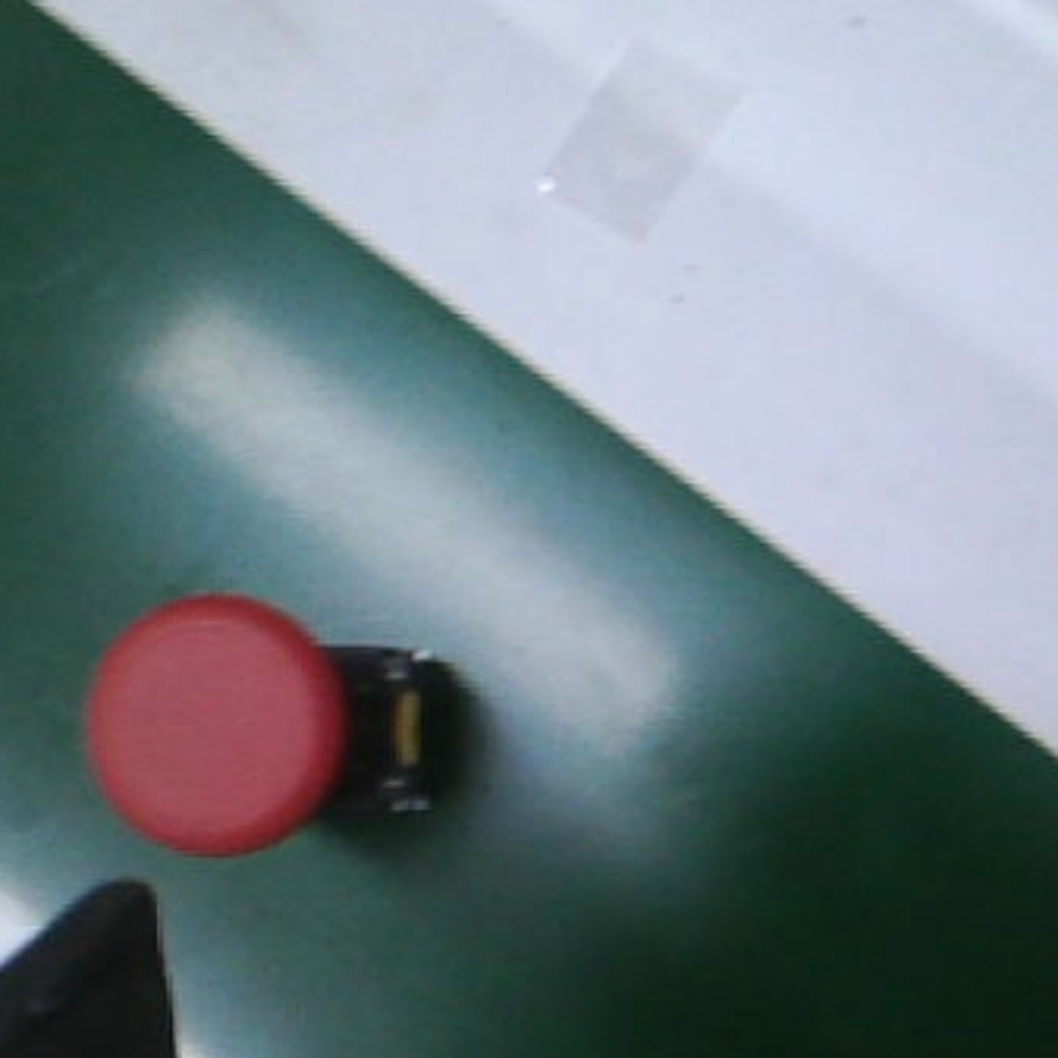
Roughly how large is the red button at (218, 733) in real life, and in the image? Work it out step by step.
True size ≈ 3.2 cm
Edges: (218, 598), (218, 855)
Size in pixels = 855 - 598 = 257 px
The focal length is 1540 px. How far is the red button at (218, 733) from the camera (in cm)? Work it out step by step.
Depth = focal length · true size / size in pixels = 1540 · 3.2 / 257 = 19.2 cm
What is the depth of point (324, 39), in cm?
38.8
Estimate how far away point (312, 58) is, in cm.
38.8
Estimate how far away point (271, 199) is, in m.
0.312
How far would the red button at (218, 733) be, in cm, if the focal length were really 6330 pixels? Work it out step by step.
Depth = focal length · true size / size in pixels = 6330 · 3.2 / 257 = 78.8 cm
